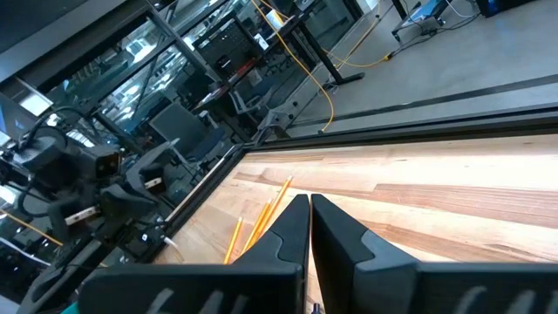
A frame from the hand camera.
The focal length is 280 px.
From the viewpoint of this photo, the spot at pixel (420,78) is 85 inches away.
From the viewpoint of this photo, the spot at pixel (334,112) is 110 inches away.
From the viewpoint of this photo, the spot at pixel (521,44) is 67 inches away.
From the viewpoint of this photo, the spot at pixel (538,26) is 68 inches away.
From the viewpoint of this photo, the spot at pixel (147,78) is 128 inches away.
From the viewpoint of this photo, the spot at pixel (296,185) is 19 inches away.
